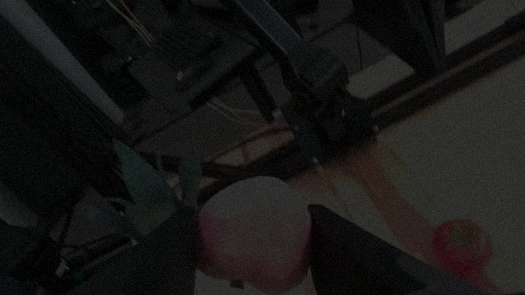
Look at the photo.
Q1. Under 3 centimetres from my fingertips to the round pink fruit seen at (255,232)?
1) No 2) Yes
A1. 2)

